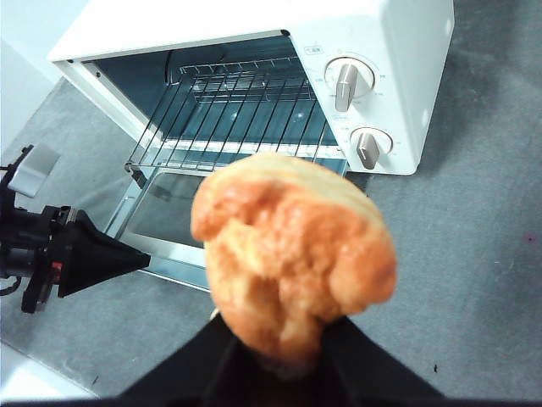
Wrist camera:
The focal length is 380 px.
Q: Please determine how far apart point <211, 50> and point <295, 200> are. Measure in centimetres. A rough figure will do.
A: ~49 centimetres.
Q: Say the depth of point <340, 361>. Measure in centimetres. A rough figure will do.
A: ~8 centimetres.
Q: I'm trying to figure out how much farther back point <529, 97> is than the bread at <292, 262>. Any idea (centimetres)? A rough figure will do.
A: ~30 centimetres.
Q: Camera distance of point <135, 213> (centimetres)? A rough figure will do.
A: ~53 centimetres.
